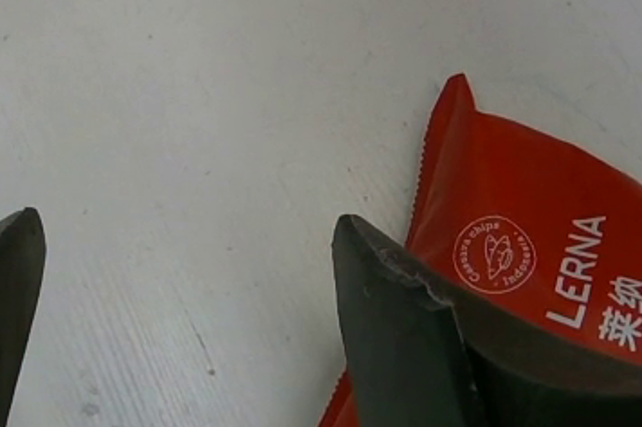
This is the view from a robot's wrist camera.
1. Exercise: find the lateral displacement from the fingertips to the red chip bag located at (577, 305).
right 11.5 cm
